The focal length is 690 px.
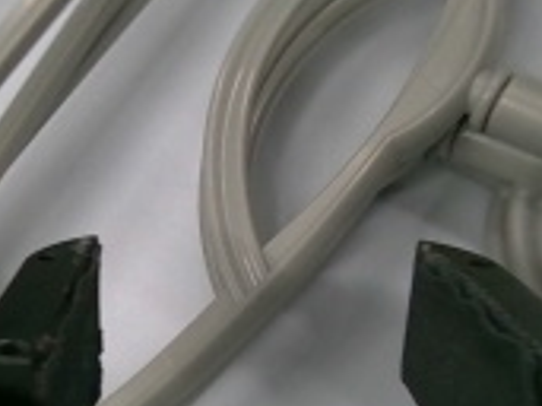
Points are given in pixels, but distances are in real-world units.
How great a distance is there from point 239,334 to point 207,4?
0.12 meters

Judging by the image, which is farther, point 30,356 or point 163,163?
point 163,163

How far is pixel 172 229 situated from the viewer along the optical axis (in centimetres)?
18.8

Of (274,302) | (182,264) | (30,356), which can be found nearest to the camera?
(30,356)

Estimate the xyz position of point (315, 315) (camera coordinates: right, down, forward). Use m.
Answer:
(0.010, 0.027, 0.165)

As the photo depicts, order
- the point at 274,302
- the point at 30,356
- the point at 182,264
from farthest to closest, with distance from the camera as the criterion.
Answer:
the point at 182,264 > the point at 274,302 > the point at 30,356

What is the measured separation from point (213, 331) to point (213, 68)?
3.67 inches

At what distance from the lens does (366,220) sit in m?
0.17

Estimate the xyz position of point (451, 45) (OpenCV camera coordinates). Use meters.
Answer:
(0.038, -0.033, 0.154)

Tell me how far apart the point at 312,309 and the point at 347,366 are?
16 mm

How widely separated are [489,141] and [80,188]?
0.12 m

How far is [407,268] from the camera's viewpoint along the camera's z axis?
0.541ft

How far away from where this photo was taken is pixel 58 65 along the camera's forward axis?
18.9 centimetres

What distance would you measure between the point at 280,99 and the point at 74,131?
0.226ft

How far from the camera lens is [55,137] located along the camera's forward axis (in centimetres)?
21.7

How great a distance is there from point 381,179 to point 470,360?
0.226 ft

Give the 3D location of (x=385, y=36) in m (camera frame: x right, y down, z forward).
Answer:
(0.030, -0.045, 0.195)

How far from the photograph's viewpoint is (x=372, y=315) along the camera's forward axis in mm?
162

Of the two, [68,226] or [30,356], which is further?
[68,226]

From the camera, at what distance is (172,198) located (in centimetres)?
19.3

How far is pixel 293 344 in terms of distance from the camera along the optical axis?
16.4cm

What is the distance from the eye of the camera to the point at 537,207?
15.4 centimetres
